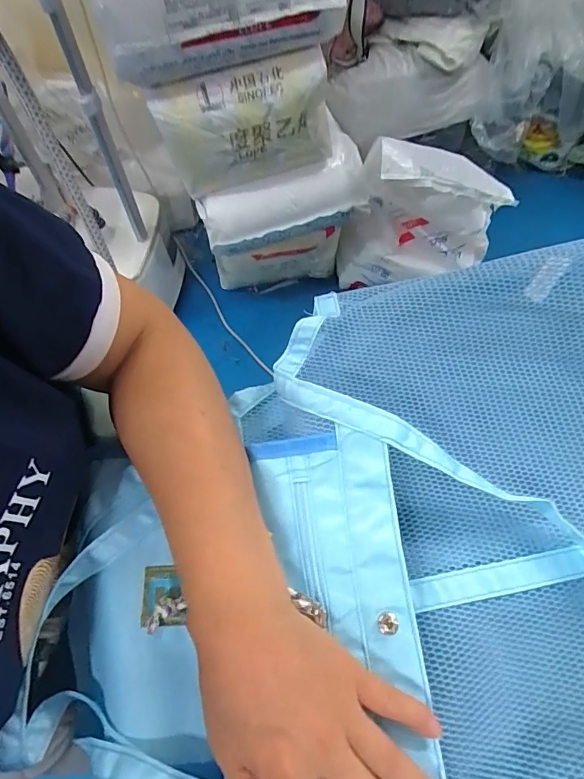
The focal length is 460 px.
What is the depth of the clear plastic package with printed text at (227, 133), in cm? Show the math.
Opposite edges: (155, 124), (327, 69)
Real size ≈ 32.2 cm
Size in the image = √((327 − 155)² + (124 − 69)²) = 181 px
Depth = focal length × real size ÷ size in the image = 460 × 32.2 ÷ 181 = 81.8 cm
